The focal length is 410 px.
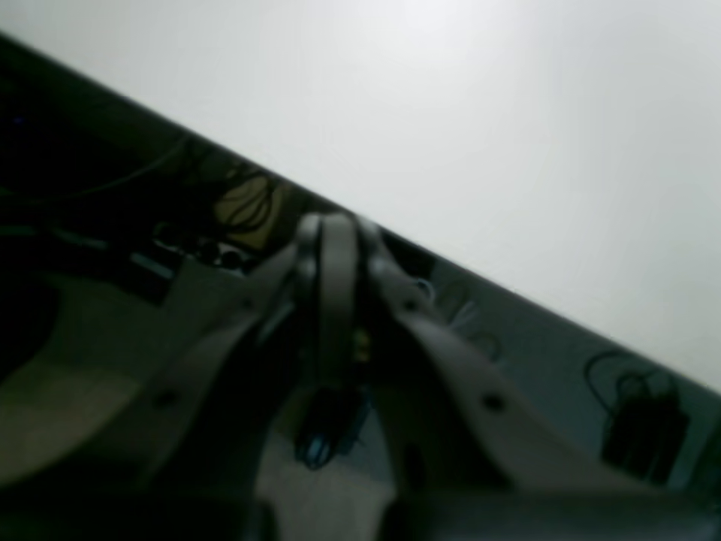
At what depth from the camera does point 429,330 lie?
0.08 m

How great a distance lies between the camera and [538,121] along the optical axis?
149 millimetres

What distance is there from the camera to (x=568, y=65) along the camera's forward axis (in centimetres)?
14.8

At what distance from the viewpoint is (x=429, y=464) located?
0.07 meters

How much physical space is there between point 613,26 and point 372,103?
0.293ft

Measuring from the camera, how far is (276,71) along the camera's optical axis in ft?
0.44

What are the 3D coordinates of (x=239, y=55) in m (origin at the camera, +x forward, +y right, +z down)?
(0.133, -0.040, -0.071)

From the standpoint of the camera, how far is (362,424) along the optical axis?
3.260 ft

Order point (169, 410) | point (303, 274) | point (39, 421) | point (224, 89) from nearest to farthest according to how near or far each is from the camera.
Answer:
point (169, 410), point (303, 274), point (224, 89), point (39, 421)

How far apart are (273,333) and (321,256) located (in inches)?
1.08

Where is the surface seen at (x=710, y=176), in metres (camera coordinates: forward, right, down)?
(0.161, 0.131, -0.035)

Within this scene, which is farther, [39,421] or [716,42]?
[39,421]

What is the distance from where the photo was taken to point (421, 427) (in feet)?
0.25

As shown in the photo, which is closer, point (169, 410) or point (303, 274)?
point (169, 410)

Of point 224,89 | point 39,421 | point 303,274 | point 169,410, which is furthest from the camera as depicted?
point 39,421

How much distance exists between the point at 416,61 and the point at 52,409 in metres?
1.07

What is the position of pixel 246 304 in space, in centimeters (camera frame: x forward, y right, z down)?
(8.5, -2.4, 0.7)

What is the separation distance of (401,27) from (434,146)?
0.04 metres

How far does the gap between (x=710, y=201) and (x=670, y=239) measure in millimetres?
21

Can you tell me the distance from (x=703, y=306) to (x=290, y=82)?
0.18 m

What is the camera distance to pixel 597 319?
0.533 feet

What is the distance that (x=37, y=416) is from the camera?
847mm
